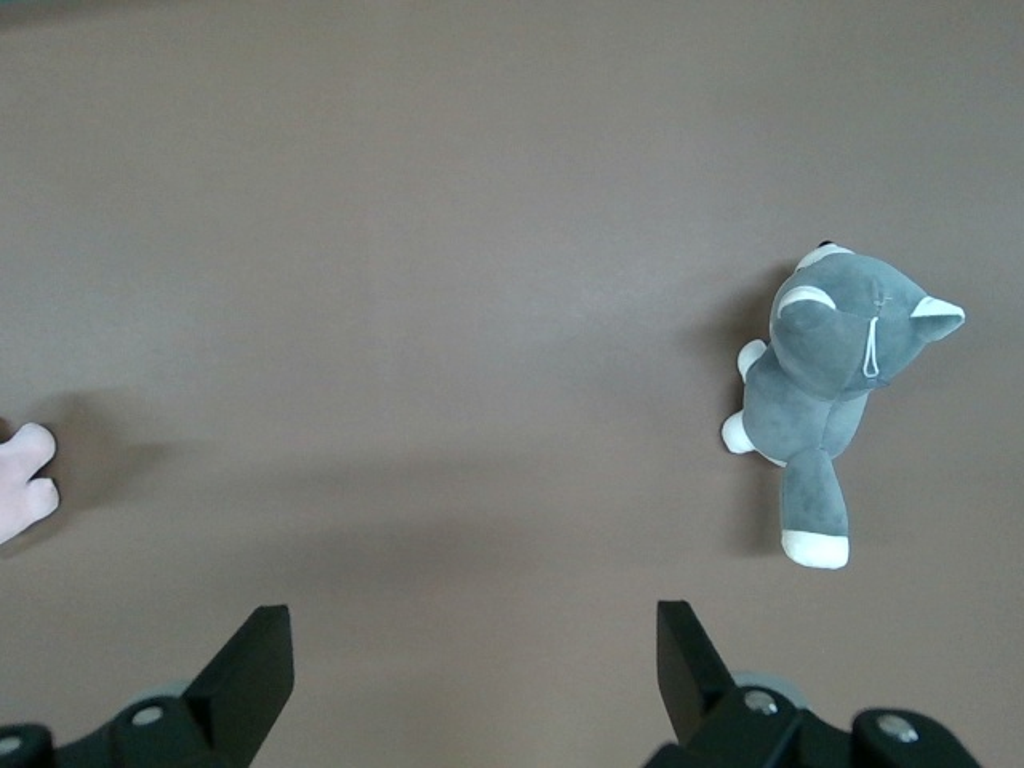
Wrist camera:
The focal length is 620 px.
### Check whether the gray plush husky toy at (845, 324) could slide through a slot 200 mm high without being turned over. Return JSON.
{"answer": true}

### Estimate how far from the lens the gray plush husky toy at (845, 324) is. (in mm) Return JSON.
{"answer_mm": 465}

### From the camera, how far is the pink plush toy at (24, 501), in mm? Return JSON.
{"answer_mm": 588}

